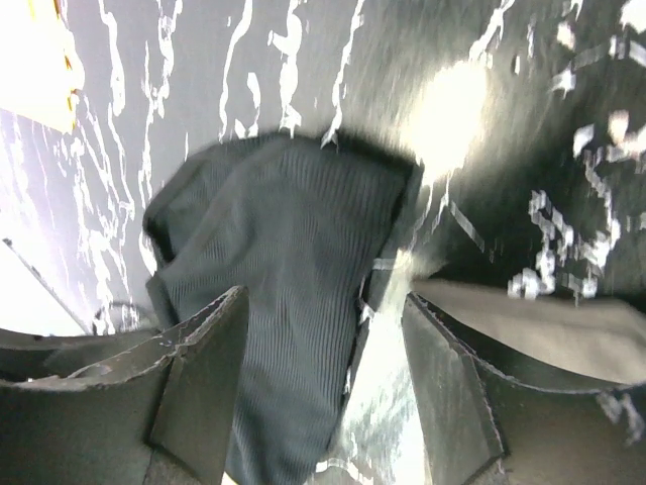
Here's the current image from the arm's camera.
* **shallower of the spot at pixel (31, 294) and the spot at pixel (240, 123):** spot at pixel (240, 123)
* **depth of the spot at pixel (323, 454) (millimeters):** 233
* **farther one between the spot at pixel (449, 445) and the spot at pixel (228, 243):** spot at pixel (228, 243)
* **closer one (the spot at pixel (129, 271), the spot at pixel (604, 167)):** spot at pixel (604, 167)
